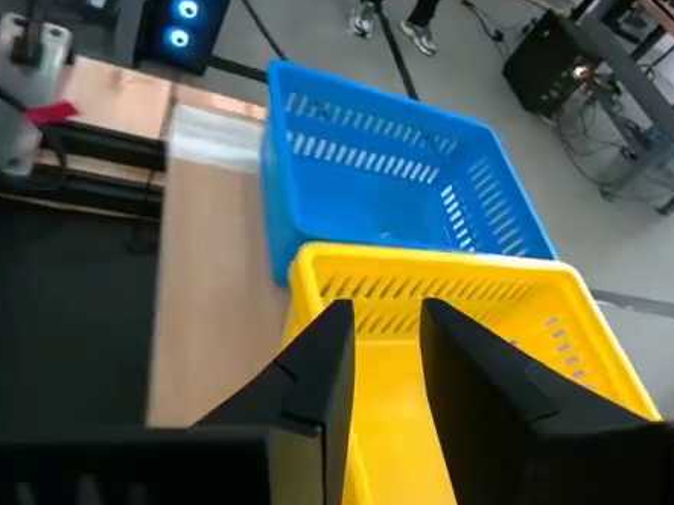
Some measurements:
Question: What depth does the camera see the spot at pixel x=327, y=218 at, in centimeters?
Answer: 29.3 cm

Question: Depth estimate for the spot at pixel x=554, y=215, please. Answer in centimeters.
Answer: 235.2 cm

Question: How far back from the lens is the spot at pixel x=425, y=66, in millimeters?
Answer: 2722 mm

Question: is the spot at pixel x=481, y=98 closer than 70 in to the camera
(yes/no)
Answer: No

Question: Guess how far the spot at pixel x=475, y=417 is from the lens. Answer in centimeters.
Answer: 7.6 cm

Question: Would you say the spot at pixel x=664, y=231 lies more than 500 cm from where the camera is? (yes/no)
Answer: No

